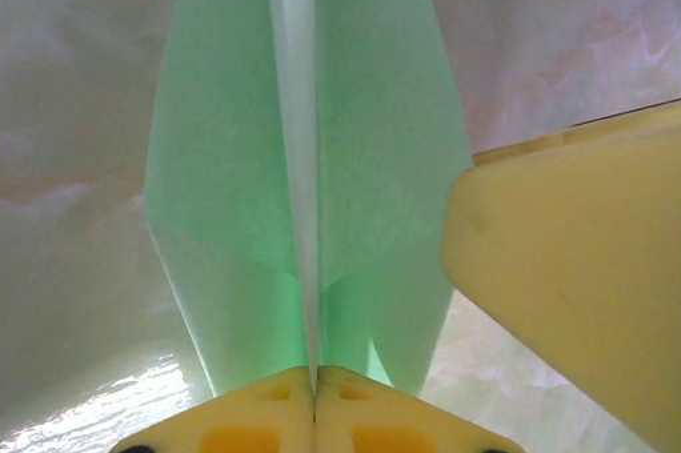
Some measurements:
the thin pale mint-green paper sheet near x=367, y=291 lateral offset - right 0.011 metres
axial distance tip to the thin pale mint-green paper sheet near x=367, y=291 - 0.017 metres
